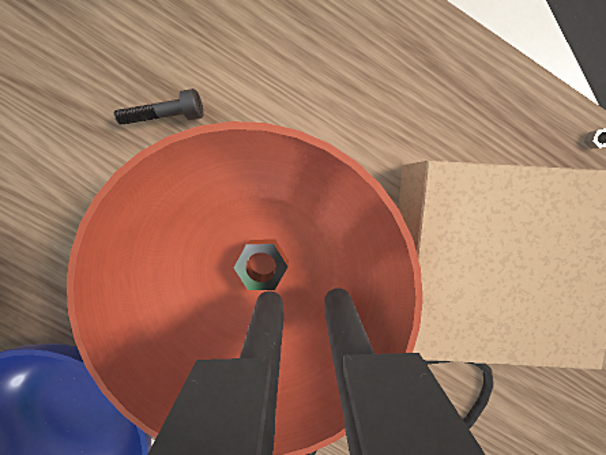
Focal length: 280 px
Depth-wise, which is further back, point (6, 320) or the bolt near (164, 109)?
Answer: point (6, 320)
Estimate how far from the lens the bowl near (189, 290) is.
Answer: around 16.3 cm
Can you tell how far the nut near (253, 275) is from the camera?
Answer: around 15.8 cm
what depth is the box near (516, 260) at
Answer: around 14.2 cm
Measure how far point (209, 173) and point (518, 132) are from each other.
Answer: around 17.4 cm
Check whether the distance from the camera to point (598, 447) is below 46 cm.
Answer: yep
